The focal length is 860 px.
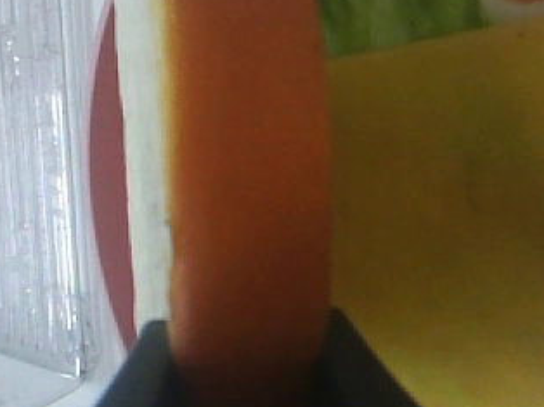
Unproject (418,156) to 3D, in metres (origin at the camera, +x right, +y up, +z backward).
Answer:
(0.030, 0.010, -0.178)

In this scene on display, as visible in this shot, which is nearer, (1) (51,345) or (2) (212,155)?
(2) (212,155)

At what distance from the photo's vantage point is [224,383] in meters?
0.098

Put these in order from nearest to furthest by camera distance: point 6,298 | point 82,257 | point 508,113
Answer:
1. point 508,113
2. point 82,257
3. point 6,298

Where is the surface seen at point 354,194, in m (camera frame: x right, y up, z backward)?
(0.018, 0.002, -0.188)

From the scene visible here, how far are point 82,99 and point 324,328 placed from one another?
235 mm

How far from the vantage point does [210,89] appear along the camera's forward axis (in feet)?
0.300

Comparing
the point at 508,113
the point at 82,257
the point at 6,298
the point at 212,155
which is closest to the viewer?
the point at 212,155

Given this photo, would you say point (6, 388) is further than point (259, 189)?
Yes

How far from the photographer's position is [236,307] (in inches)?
3.74

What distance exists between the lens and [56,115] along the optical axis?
0.325 metres

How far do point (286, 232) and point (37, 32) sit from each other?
0.842 ft

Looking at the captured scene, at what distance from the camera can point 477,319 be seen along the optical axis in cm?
17.3

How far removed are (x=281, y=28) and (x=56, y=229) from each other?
0.257 m

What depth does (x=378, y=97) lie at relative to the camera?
0.602ft

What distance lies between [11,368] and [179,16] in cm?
29.7

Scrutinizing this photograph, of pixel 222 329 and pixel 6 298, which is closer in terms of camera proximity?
pixel 222 329

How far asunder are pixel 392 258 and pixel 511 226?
0.089 ft

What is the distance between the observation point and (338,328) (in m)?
0.114

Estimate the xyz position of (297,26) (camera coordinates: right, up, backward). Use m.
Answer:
(0.003, 0.019, -0.095)

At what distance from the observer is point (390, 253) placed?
0.184 m

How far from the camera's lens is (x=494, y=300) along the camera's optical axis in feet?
0.558

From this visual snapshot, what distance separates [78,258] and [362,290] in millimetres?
167
